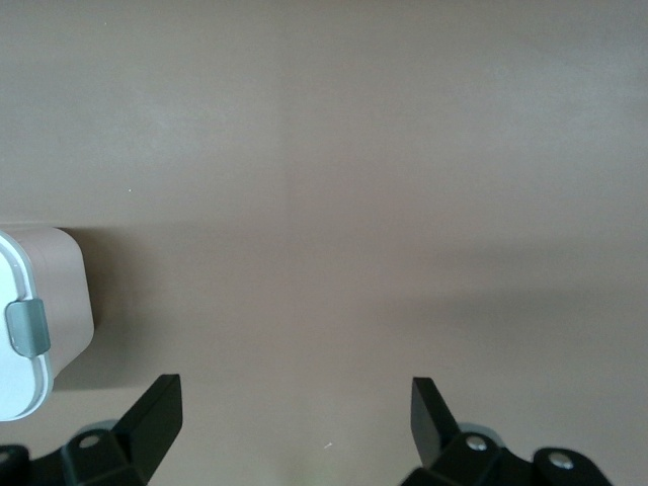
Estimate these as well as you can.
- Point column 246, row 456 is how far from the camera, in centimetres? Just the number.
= 63.3
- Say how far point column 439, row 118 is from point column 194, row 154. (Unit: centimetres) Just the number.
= 34.2
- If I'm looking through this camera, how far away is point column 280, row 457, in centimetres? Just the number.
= 63.2
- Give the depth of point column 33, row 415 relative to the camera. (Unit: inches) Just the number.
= 24.5
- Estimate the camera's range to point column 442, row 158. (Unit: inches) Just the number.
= 21.3
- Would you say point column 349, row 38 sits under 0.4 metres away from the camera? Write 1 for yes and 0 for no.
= 0
